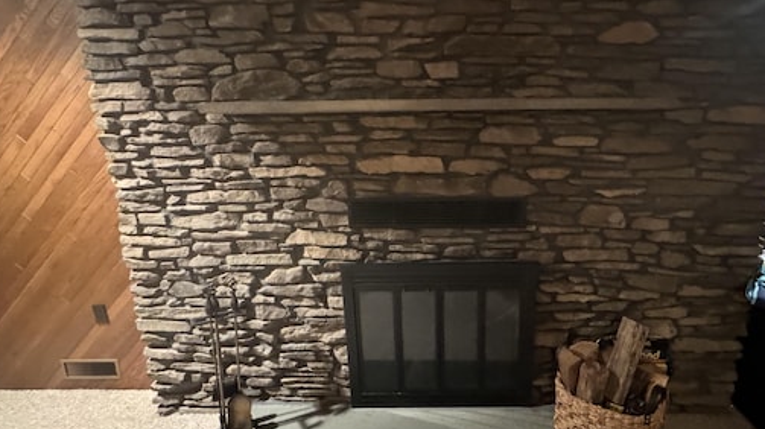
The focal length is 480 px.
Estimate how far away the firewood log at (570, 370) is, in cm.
215.6
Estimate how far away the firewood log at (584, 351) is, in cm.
222.5
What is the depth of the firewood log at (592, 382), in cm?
208.8
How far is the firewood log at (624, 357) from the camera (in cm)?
205.7
